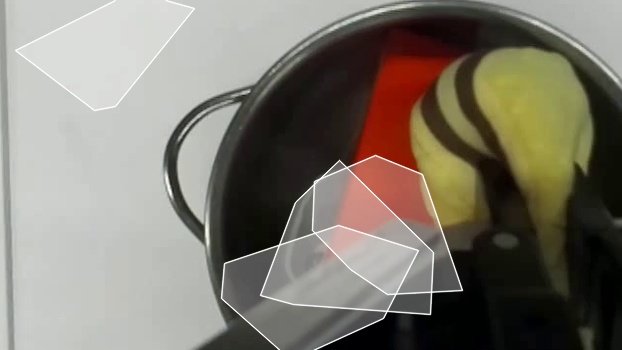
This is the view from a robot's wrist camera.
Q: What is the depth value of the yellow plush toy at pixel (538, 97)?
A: That's 6.3 in.
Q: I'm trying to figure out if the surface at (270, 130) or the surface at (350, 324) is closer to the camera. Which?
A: The nearer one is the surface at (350, 324).
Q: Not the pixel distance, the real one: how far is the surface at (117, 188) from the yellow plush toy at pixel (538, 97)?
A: 6.3 in or so.
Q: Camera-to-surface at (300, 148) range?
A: I'd estimate 8.9 in.
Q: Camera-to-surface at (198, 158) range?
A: Approximately 10.1 in.
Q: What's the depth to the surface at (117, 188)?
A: Estimated at 10.4 in.
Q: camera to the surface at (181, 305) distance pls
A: 10.5 in from the camera.
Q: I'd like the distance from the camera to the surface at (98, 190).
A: Somewhere near 10.4 in.
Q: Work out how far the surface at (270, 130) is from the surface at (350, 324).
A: roughly 4.3 in
